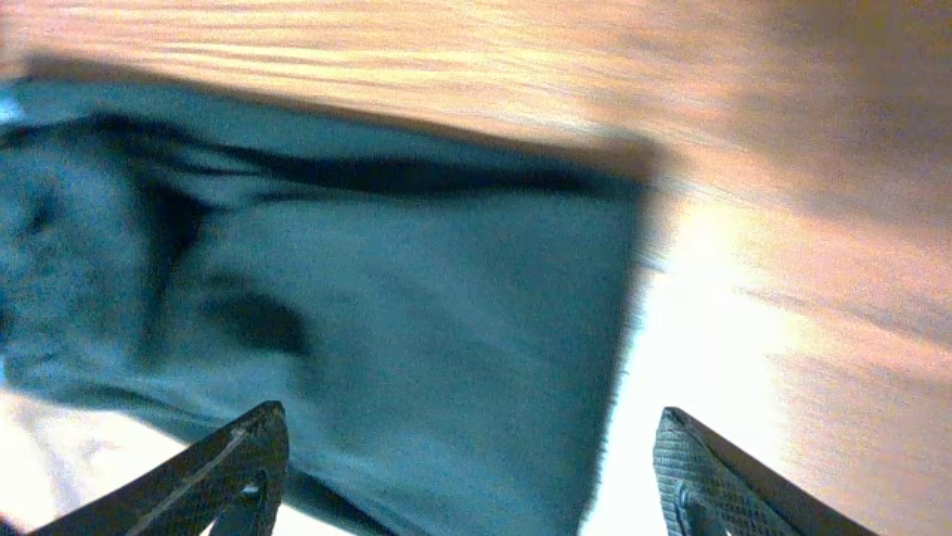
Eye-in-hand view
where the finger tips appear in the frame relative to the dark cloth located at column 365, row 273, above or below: below
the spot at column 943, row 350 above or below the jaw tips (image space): above
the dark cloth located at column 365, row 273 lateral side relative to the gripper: left
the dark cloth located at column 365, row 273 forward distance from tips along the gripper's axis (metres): 0.115
